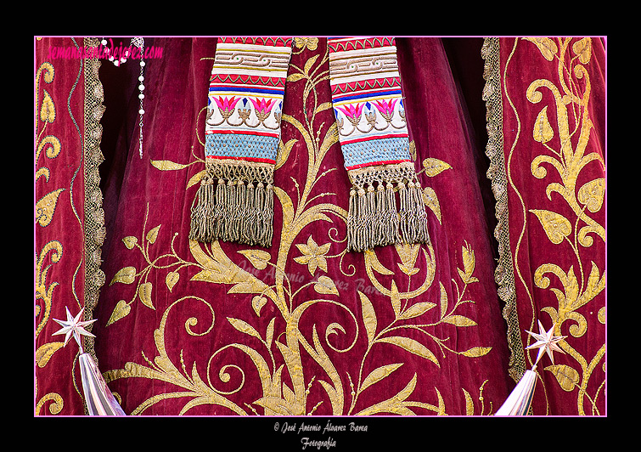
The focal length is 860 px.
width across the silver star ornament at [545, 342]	0.06 meters
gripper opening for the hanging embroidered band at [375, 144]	0.10 meters
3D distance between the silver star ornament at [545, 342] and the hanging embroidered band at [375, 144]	0.39 meters
